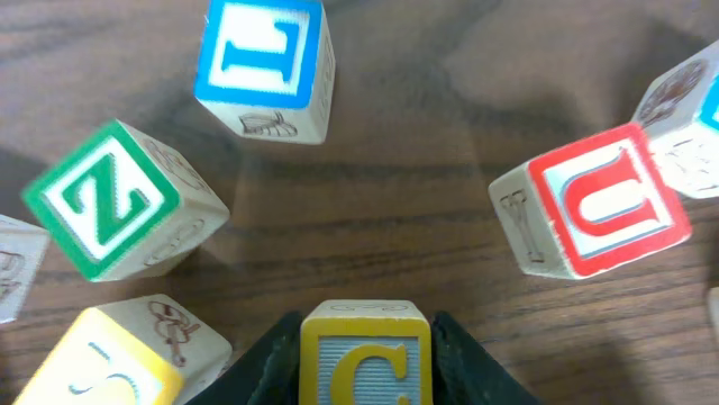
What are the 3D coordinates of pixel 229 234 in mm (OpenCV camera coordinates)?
(-42, 10, 116)

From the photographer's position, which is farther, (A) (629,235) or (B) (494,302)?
(B) (494,302)

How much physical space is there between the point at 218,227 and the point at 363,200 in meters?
0.047

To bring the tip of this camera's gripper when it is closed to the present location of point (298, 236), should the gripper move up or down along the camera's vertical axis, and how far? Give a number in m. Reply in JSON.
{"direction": "up", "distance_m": 0.023}

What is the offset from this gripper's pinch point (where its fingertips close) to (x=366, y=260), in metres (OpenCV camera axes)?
(0.002, -0.016, 0.018)

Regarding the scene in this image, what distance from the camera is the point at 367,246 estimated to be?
0.114 m

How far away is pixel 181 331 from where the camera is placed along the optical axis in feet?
0.321

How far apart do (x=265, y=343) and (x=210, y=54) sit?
71 mm

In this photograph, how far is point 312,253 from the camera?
0.114 m

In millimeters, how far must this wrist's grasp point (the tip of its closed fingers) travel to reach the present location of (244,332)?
39

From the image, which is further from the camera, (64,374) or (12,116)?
(12,116)

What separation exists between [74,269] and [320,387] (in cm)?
9.3

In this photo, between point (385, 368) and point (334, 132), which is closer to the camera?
point (385, 368)

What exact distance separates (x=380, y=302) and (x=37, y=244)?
109mm

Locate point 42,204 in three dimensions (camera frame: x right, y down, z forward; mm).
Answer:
(-78, 0, 88)

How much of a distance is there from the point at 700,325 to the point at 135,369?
15.5 cm

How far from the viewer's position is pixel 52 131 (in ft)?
0.402

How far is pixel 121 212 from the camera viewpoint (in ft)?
0.286

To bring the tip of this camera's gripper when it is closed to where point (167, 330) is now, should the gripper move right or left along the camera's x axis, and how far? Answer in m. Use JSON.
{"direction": "left", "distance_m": 0.049}

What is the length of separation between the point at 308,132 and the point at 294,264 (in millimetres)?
41

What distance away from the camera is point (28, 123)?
12.3cm

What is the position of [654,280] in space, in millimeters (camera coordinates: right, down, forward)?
(89, 24, 110)

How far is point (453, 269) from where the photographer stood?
11.3cm

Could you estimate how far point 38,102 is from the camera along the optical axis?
124mm

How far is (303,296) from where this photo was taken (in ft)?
0.369
